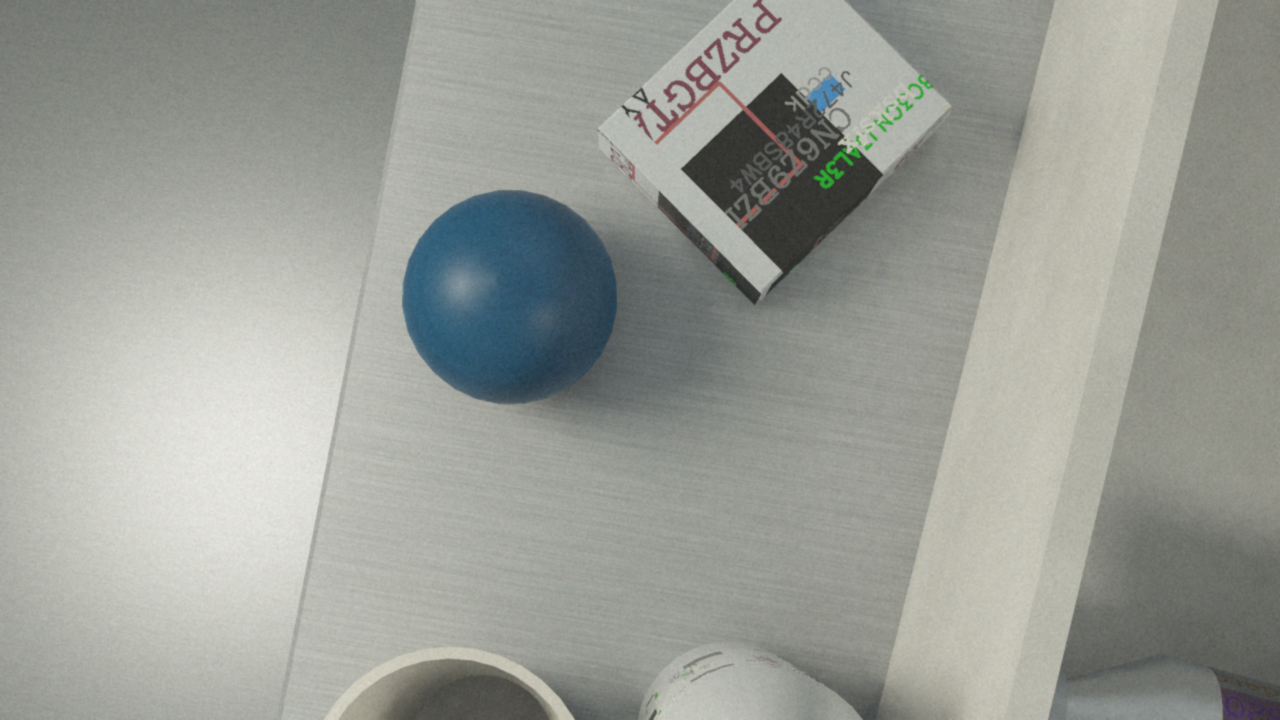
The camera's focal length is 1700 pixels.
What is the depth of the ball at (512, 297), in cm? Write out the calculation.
Real span ~ 6.5 cm
Edges: (402, 297), (616, 297)
Span in the image = 616 - 402 = 214 px
Depth = focal length * real span / span in the image = 1700 * 6.5 / 214 = 51.6 cm
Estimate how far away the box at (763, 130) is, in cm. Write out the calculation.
Real span ~ 9.0 cm
Edges: (671, 221), (872, 26)
Span in the image = sqrt((872 - 671)**2 + (221 - 26)**2) = 280 px
Depth = focal length * real span / span in the image = 1700 * 9.0 / 280 = 54.6 cm
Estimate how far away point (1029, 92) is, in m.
0.572
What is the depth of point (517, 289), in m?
0.496
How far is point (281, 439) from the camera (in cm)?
125.2
